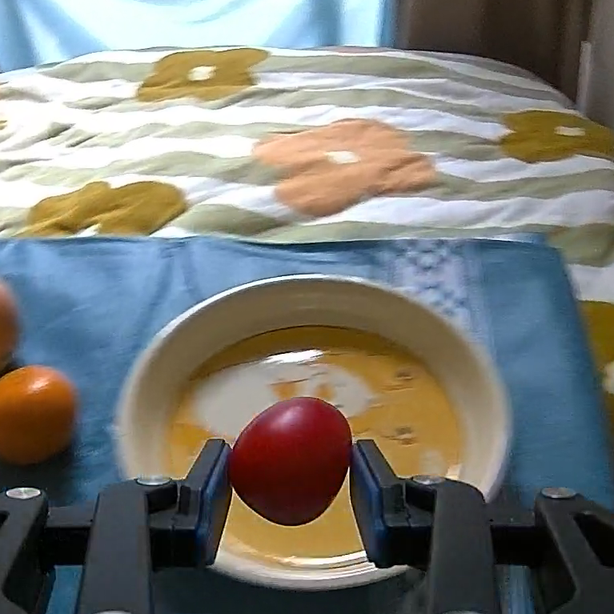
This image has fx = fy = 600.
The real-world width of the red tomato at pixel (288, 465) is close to 2.7 cm.
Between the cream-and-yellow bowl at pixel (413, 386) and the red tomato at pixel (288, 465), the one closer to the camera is the red tomato.
